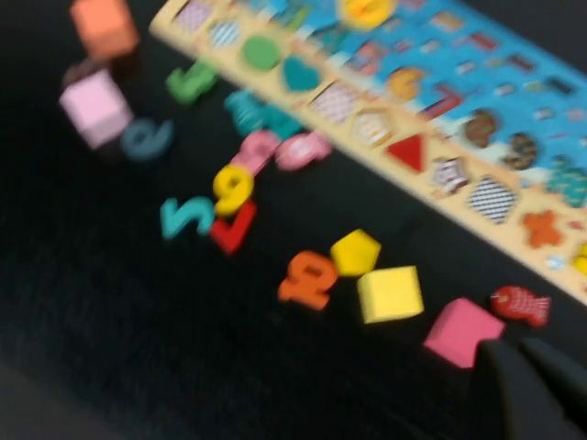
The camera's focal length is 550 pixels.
**Question:** I need the pink block seen at (463, 324) at the green circle seen at (261, 54). Do I move it left or right in the picture?
**Answer:** Left.

**Question:** In the wrist camera image, does the red fish seen at (512, 302) need to be moved right or left to be at the green circle seen at (261, 54)?
**Answer:** Left.

**Question:** At a 0.019 meters opening, is the green circle seen at (261, 54) narrow enough for the gripper fingers? Reply YES or NO.
**Answer:** NO.

**Question:** In the wrist camera image, does the green circle seen at (261, 54) need to be moved right or left to be at the board seen at (437, 98)?
**Answer:** Right.

**Question:** Is the measured width of the red fish seen at (512, 302) above 0.01 meters? Reply YES or NO.
**Answer:** YES.

